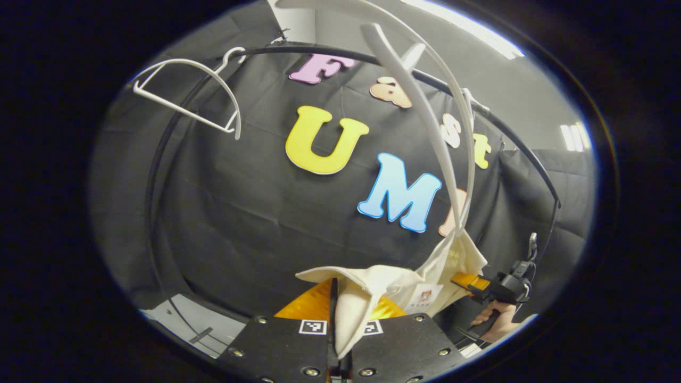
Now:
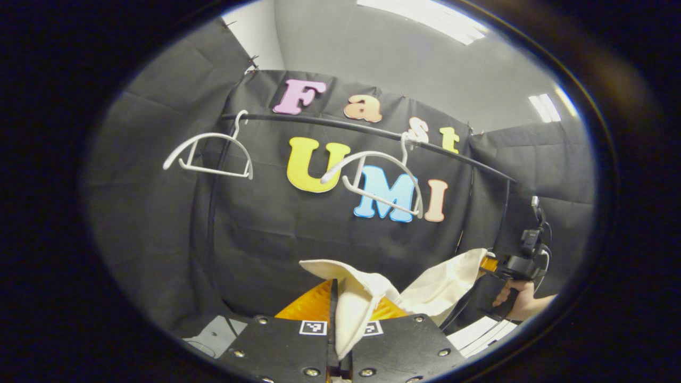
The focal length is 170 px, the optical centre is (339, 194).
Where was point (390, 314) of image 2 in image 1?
on the gripper
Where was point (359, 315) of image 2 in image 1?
on the gripper
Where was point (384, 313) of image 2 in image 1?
on the gripper
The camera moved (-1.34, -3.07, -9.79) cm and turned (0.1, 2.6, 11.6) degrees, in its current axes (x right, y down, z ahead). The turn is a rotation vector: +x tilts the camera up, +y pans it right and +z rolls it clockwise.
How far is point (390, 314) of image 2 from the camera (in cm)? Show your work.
Match in image 1: it moves with the camera, so can't triangulate
Depth by eye ≈ 7.7 cm
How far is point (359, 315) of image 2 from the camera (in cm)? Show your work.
Match in image 1: it moves with the camera, so can't triangulate
Depth by eye ≈ 7.5 cm
